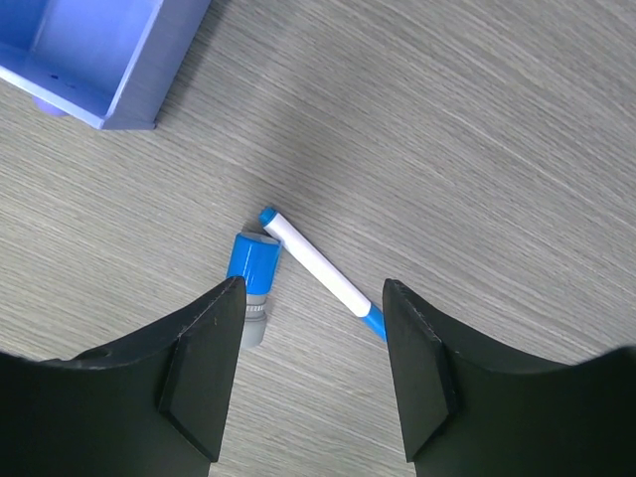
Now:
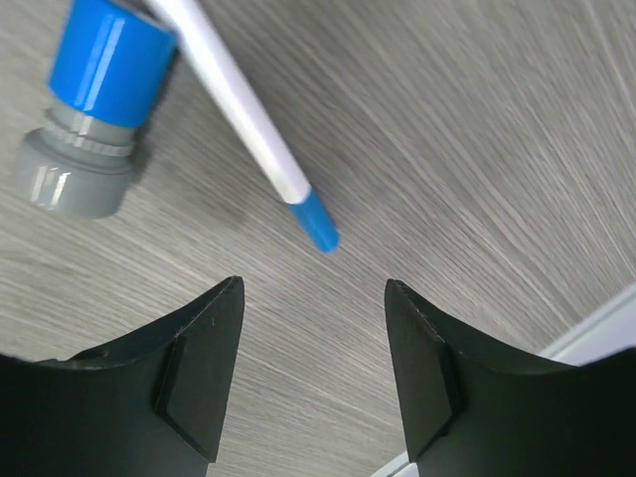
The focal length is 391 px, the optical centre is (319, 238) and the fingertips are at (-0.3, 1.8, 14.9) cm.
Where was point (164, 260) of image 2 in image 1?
[288, 368]
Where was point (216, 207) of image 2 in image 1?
[315, 327]
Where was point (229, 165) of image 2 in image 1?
[318, 300]
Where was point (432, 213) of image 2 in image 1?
[462, 302]
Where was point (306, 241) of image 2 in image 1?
[377, 339]
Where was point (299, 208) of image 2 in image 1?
[367, 318]
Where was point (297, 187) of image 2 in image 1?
[362, 305]
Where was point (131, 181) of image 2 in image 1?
[266, 322]
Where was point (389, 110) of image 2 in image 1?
[409, 246]
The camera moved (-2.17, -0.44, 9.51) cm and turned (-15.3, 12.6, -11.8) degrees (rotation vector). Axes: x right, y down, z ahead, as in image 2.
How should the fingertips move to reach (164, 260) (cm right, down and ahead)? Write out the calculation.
Same point in image 1: (288, 368)
Lens distortion: small
Without the rotation = (288, 368) rotated by (15.3, -12.6, 11.8) degrees = (187, 245)
Shift in x = 187 - 164 = 23 px
Pixels from centre = 187 - 319 = -132 px
Depth = (focal length * move right - pixels from centre * move ahead) / shift = (391 * (-2.17) - (-132) * 9.51) / 23 = (-848.47 - (-1255.32)) / 23 = 406.85 / 23 = 17.7 cm
Right of the camera = (x - centre x) * depth / focal length = (164 - 319) * 17.7 / 391 = -7.0 cm
Down from the camera = (y - centre y) * depth / focal length = (260 - 238) * 17.7 / 391 = 1.0 cm
Offset = (right, down, depth) - fingertips = (-7.0, 1.0, 17.7) - (-0.3, 1.8, 14.9) = (-6.7, -0.8, 2.8) cm
Would the fingertips close on that exact spot? no
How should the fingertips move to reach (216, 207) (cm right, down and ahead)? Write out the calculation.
Same point in image 1: (315, 327)
Lens distortion: small
Without the rotation = (315, 327) rotated by (15.3, -12.6, 11.8) degrees = (221, 211)
Shift in x = 221 - 216 = 5 px, too small to triangulate
Depth ~ 16.5 cm
Right of the camera = (x - centre x) * depth / focal length = (216 - 319) * 16.5 / 391 = -4.3 cm
Down from the camera = (y - centre y) * depth / focal length = (207 - 238) * 16.5 / 391 = -1.3 cm
Offset = (right, down, depth) - fingertips = (-4.3, -1.3, 16.5) - (-0.3, 1.8, 14.9) = (-4.0, -3.1, 1.6) cm
Would the fingertips close on that exact spot? no
